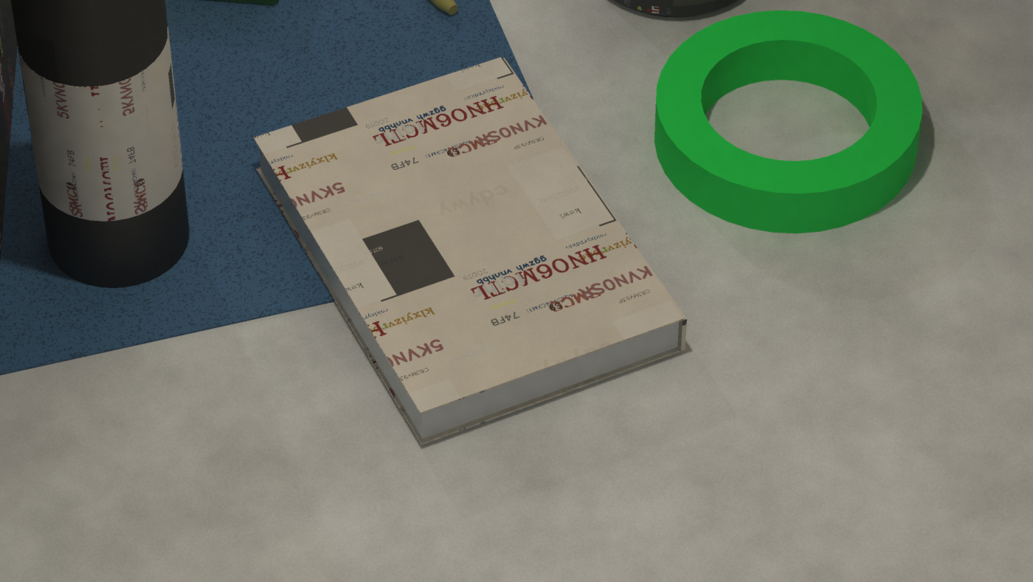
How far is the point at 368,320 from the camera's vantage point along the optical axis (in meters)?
1.32

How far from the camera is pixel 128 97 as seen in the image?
1286 millimetres

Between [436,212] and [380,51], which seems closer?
[436,212]

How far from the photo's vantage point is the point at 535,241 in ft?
4.43

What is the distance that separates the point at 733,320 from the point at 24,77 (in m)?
0.31

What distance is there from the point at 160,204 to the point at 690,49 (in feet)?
0.82

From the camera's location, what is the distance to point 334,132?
1396 millimetres

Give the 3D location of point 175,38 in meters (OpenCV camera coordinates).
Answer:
(-0.154, -0.114, 1.466)

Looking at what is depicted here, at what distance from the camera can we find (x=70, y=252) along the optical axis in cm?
135.2

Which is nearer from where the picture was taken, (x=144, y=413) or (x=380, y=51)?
(x=144, y=413)

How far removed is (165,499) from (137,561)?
0.03 metres

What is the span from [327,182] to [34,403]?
0.16 m

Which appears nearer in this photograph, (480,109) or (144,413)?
(144,413)

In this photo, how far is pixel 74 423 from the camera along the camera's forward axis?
4.298 feet

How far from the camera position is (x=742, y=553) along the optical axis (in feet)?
4.15

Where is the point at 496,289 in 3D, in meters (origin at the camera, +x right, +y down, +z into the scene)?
(-0.008, 0.000, 1.332)

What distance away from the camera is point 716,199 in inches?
54.42
